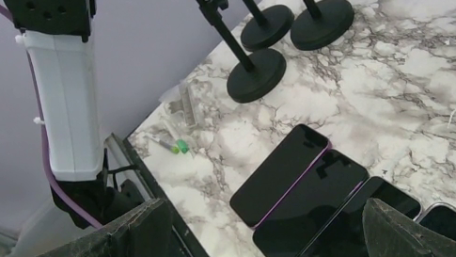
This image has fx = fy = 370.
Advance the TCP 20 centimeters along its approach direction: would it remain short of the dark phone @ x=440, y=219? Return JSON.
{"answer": false}
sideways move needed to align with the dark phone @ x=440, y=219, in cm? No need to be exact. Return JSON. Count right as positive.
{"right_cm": 15}
